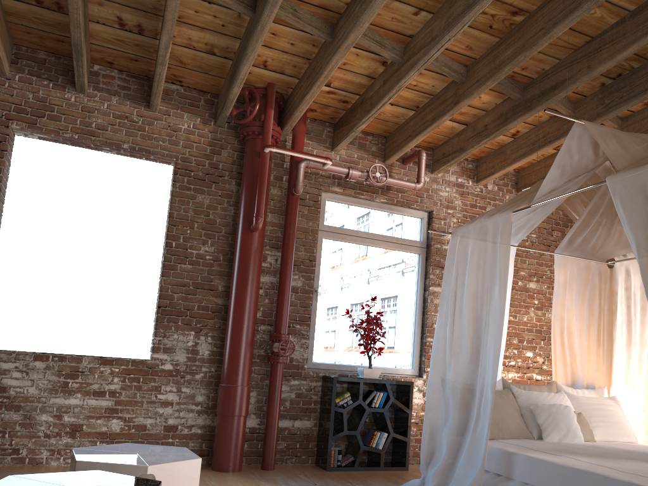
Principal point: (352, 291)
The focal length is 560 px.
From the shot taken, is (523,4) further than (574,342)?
No

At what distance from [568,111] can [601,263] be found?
1.43 meters

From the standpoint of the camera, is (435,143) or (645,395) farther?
(435,143)

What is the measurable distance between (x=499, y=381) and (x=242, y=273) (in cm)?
239

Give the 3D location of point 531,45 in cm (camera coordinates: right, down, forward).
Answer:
(123, -170, 385)

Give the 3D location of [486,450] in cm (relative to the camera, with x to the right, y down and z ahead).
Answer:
(89, 105, 368)

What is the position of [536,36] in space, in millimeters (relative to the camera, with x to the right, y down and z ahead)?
(1253, -1736, 3801)

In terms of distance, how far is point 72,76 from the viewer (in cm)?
475

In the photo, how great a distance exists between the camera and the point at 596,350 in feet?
17.0

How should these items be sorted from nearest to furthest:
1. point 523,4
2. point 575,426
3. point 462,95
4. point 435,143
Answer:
point 523,4
point 575,426
point 462,95
point 435,143

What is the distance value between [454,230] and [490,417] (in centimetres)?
157

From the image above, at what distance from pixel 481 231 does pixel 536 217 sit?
702 mm

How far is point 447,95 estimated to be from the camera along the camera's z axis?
190 inches

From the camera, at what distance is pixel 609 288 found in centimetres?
526

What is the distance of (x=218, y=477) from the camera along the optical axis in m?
4.46

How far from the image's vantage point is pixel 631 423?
4.92m

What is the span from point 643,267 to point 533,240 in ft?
12.4

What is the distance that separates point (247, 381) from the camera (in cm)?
483

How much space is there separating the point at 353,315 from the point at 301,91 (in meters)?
2.21

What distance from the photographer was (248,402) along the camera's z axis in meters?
4.83

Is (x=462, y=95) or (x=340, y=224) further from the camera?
(x=340, y=224)

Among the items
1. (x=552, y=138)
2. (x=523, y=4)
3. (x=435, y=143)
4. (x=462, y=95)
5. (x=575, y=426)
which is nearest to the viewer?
(x=523, y=4)

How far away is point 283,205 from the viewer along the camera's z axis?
540 cm
